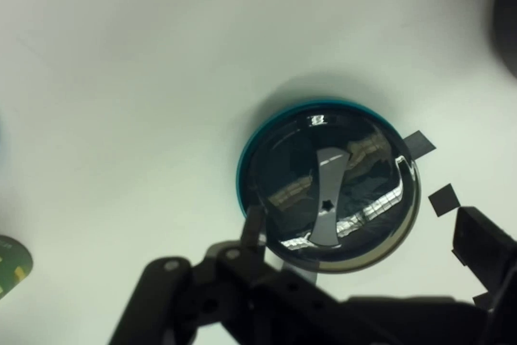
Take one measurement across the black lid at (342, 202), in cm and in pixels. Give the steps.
Physical size: about 12.3 cm
Edge pixels: (278, 114), (383, 258)
Size in pixels = sqrt((383 - 278)^2 + (258 - 114)^2) = 178 px
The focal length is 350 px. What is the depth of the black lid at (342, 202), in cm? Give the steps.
Depth = focal length * physical size / size in pixels = 350 * 12.3 / 178 = 24.2 cm
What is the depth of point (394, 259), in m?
0.28
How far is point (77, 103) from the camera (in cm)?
23.9
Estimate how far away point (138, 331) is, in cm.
8.3
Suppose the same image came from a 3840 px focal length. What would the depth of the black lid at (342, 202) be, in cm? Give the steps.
Depth = focal length * physical size / size in pixels = 3840 * 12.3 / 178 = 265.3 cm
